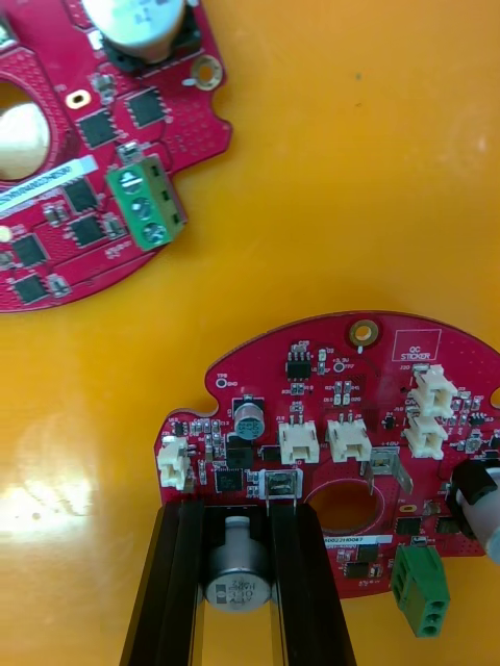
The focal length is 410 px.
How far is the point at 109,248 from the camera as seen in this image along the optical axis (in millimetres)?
91

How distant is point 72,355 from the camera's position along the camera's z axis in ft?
0.33

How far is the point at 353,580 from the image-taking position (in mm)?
117

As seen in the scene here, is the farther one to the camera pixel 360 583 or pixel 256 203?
pixel 360 583

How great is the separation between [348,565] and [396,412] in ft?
0.17

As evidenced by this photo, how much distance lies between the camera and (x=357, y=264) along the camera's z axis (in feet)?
0.33

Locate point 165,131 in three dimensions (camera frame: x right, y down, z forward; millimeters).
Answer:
(-15, -39, 84)

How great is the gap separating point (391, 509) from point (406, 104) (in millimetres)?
99

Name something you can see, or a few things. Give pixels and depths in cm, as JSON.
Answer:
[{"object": "little silver can", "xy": [236, 577], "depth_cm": 8.6}, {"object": "round red board", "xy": [323, 395], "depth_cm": 9.4}]

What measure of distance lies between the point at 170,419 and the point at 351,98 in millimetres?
84

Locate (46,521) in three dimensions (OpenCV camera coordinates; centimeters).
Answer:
(-5.4, 5.5, 11.2)

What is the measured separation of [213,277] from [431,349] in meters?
0.05

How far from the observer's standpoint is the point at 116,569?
11.8 centimetres

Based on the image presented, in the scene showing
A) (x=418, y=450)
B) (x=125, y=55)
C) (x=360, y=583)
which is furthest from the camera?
(x=360, y=583)

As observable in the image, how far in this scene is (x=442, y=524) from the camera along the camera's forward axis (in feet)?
0.35

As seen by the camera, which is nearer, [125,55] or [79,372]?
[125,55]

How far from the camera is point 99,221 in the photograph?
3.50 inches

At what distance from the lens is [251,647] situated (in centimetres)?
12.9
